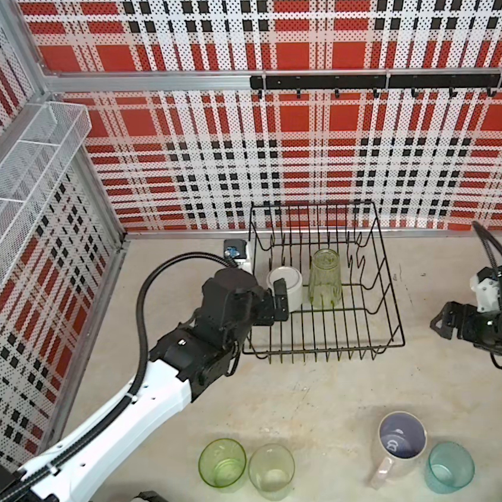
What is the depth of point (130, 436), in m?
0.467
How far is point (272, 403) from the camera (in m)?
0.917
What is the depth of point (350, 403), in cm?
92.1
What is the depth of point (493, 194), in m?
1.187
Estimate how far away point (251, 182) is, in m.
1.168
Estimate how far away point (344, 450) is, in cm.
85.7
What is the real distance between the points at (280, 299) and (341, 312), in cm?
35.2
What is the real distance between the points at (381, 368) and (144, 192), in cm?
76.9
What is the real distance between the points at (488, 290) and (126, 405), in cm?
63.1
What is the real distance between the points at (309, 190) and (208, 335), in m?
0.696
